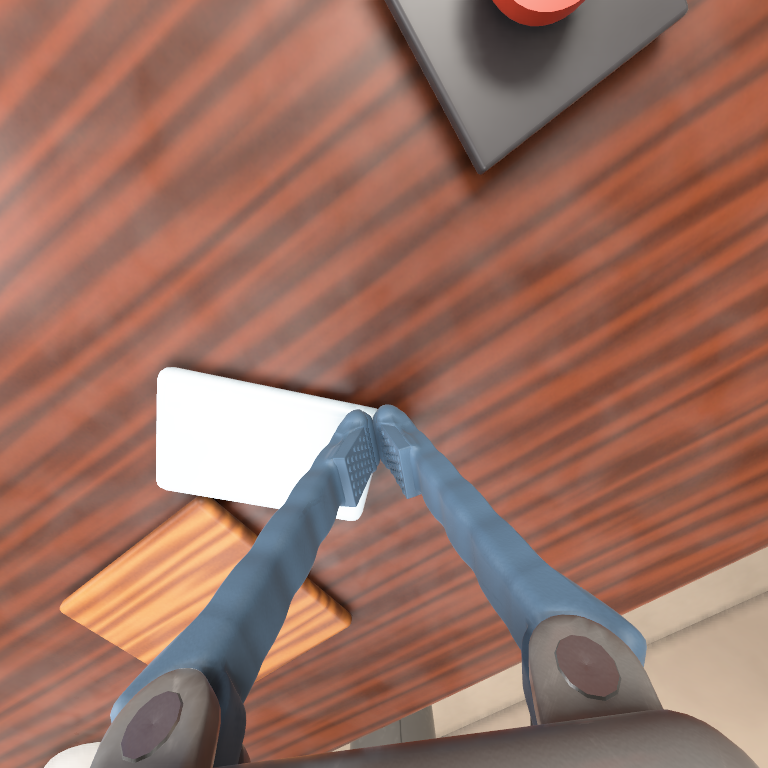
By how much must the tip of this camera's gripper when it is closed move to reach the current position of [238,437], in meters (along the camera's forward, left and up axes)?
(-0.002, 0.073, -0.002)

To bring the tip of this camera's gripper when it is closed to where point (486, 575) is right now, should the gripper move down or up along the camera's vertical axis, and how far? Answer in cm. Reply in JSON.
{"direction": "down", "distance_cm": 2.4}

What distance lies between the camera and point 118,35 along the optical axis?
0.127 meters

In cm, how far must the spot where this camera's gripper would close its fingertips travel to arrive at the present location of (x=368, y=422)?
1.7

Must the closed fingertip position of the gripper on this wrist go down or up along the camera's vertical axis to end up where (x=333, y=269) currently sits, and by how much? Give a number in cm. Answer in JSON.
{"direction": "up", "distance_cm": 8.2}

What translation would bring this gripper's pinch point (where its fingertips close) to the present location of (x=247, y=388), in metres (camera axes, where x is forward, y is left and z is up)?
(-0.008, 0.066, 0.024)

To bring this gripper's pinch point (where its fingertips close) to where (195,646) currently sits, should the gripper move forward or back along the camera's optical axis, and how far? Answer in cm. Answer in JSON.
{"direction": "back", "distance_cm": 10.3}

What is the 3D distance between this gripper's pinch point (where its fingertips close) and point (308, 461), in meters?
0.041

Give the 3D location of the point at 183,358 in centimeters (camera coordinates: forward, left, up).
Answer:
(17.0, 10.5, 1.3)

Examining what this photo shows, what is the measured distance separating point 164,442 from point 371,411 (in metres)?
0.111

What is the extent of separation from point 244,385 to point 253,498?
68 mm

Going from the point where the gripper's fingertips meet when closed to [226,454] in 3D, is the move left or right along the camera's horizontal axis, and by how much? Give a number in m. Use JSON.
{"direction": "left", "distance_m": 0.081}

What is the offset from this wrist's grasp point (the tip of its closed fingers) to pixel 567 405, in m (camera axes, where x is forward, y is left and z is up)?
(0.010, -0.108, 0.014)

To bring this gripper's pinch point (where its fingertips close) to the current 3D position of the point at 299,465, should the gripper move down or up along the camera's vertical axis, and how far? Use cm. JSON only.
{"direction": "down", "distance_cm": 1.9}

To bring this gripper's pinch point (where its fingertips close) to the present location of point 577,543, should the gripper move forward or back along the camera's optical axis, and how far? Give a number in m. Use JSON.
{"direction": "forward", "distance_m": 0.044}

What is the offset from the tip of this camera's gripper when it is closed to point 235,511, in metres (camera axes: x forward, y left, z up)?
(0.028, 0.089, -0.053)

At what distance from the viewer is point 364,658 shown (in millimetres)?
251

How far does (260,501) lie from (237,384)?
70 millimetres

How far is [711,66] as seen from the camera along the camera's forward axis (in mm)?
135

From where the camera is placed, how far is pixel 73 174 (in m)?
0.141
